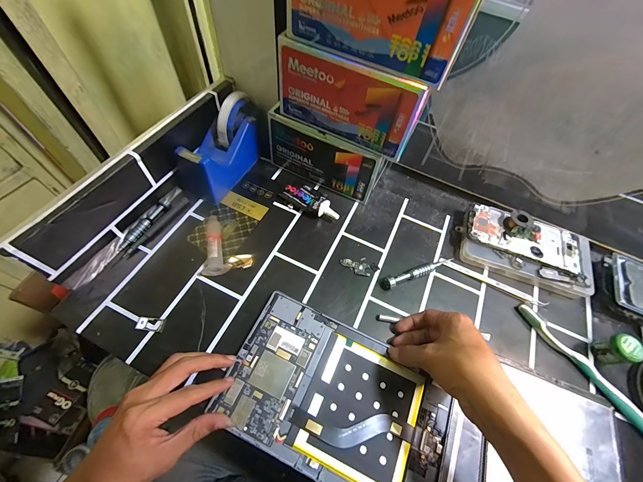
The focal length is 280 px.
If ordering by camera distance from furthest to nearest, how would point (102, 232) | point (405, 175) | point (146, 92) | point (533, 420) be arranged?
1. point (146, 92)
2. point (405, 175)
3. point (102, 232)
4. point (533, 420)

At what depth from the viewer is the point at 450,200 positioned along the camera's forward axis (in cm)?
46.6

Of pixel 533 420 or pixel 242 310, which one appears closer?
pixel 533 420

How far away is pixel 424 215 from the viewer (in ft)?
1.456

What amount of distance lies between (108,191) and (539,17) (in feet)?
1.641

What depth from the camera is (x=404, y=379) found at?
0.315 metres

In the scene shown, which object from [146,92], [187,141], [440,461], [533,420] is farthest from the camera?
[146,92]

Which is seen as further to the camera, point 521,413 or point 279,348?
point 279,348

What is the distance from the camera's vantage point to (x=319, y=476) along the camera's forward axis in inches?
10.40

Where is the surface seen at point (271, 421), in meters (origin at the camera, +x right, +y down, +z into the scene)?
(-0.051, 0.184, 0.284)

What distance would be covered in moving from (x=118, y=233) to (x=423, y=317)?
1.295 ft

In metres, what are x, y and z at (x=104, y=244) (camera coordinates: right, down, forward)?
(-0.273, 0.005, 0.349)

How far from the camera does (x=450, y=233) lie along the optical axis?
42.6 centimetres

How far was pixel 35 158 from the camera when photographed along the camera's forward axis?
68.7 cm

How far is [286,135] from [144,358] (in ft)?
1.088

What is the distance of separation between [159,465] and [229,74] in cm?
48.5

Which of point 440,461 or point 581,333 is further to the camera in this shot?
point 581,333

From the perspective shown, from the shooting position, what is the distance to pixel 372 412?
295 millimetres

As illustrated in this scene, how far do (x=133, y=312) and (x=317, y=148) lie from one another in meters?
0.315

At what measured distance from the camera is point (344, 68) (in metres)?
0.303

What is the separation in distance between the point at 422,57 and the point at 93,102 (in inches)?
27.04

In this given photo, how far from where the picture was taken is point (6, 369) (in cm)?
82.4

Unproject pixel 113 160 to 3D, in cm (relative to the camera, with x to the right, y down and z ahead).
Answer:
(-24.2, -9.4, 32.4)
